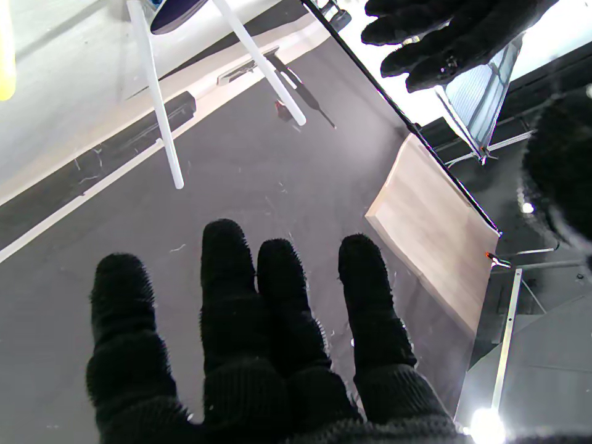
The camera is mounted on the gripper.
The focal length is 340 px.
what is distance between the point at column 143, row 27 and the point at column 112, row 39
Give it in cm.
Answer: Somewhere around 4.2 centimetres.
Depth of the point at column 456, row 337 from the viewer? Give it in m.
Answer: I'd say 0.998 metres.
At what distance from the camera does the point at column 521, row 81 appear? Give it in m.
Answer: Approximately 4.035 metres.
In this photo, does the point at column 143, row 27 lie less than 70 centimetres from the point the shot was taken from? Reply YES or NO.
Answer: YES
